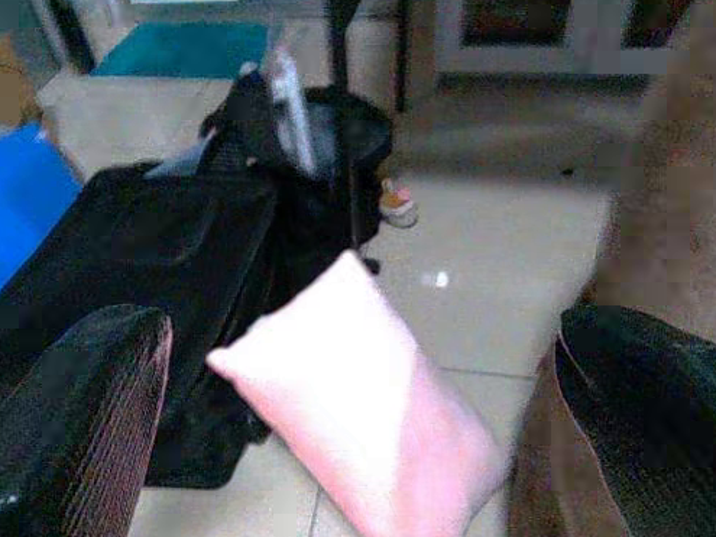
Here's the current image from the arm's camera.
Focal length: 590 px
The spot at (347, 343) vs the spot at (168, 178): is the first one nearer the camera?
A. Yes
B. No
A. Yes
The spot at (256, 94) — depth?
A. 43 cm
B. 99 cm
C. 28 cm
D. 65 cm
B. 99 cm
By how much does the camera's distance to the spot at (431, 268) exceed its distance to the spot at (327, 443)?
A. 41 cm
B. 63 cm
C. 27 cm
A. 41 cm
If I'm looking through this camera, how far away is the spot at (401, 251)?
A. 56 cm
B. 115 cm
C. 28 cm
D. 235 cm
B. 115 cm
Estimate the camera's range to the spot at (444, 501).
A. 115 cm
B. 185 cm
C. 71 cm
C. 71 cm
